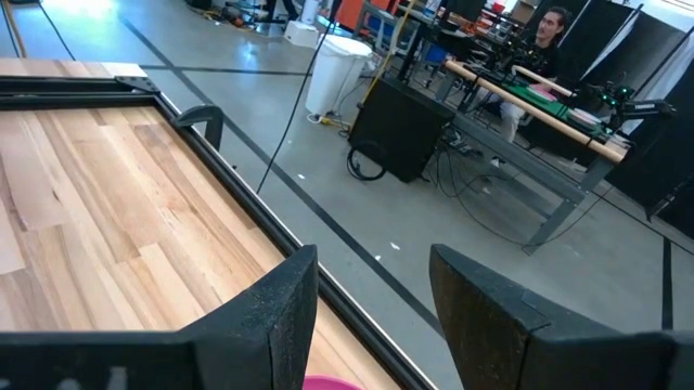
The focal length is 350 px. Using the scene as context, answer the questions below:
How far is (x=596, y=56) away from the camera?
3.617 metres

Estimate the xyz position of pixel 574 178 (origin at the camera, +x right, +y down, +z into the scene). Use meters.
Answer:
(1.676, -0.138, 2.548)

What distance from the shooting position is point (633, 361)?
4.1cm

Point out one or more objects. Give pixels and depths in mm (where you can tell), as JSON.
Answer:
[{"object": "table", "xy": [599, 145], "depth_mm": 2025}, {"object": "magenta plate", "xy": [324, 384]}]

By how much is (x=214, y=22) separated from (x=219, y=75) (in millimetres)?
1567

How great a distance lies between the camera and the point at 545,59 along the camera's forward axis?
2.785m

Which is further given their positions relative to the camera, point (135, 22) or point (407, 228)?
point (135, 22)

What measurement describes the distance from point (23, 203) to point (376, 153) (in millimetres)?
2278

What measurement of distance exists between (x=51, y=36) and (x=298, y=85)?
1.893 metres

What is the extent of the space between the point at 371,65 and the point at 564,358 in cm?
373.6

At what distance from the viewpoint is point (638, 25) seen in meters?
3.534

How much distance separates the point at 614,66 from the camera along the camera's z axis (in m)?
3.735

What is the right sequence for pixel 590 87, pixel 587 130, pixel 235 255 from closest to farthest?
pixel 235 255
pixel 587 130
pixel 590 87

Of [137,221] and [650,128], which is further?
[650,128]

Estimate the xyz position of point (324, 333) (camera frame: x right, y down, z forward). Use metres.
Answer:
(-0.024, 0.163, 0.419)

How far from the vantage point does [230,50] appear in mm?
3510

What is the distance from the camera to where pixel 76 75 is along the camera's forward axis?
0.632 metres

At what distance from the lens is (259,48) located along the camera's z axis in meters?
3.877
